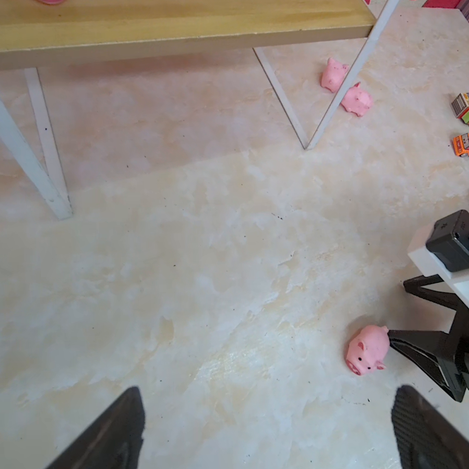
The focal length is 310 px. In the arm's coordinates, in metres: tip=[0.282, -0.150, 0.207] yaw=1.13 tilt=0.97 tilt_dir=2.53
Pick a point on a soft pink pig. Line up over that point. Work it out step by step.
Soft pink pig: at (367, 347)
Where the gripper would land: (212, 398)
Offset right in the image ~ 0.138 m
Offset up in the image ~ 0.038 m
Image right, in the arm's axes = (cos(yaw), sin(yaw)) = (cos(1.13), sin(1.13)) = (0.427, 0.904)
Image up, in the arm's axes = (-sin(yaw), cos(yaw)) = (-0.904, 0.427)
Move = offset right * image right + offset up * image up = 0.138 * (0.427, 0.904) + 0.038 * (-0.904, 0.427) = (0.025, 0.141) m
Goal = tip + move = (0.282, -0.150) + (0.025, 0.141) = (0.307, -0.009) m
Distance to move = sqrt(0.025**2 + 0.141**2) = 0.143 m
Lined up to begin with (within 0.02 m)? 0.143 >= 0.02, so no
